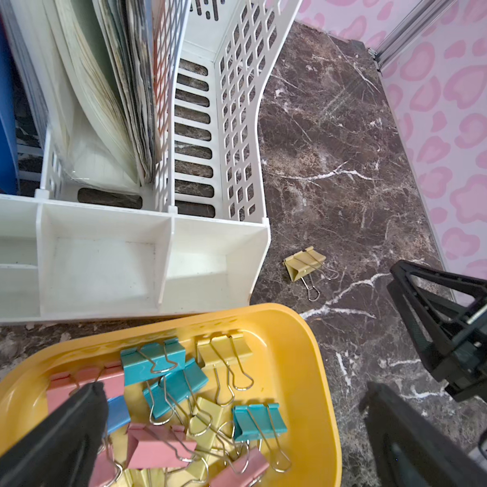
If the camera panned left, would the pink clip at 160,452's distance from the centre of the view grow?
No
Turning the photo 90 degrees so its right edge becomes the bottom, would the pink clip be above or below the gripper?
Above
Within the frame, could more equal-width items be lined up side by side to the left of the tall cream file organiser at 147,268 than to its right?
No
